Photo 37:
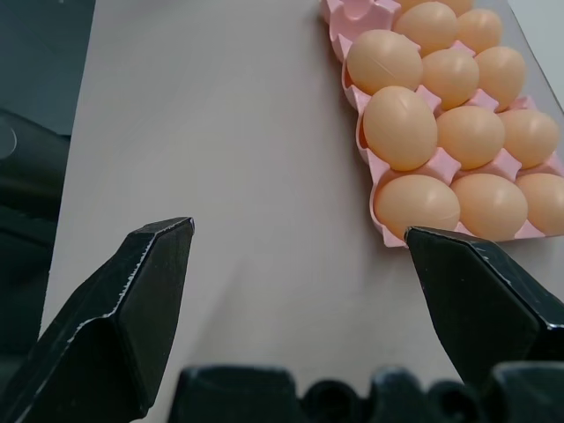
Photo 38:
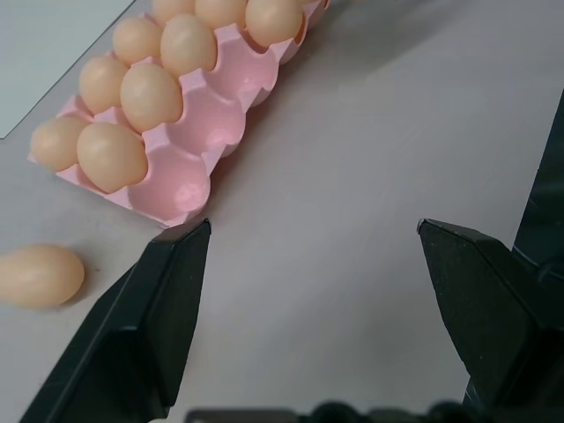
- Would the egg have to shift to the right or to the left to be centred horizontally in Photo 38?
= right
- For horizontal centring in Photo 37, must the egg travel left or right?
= left
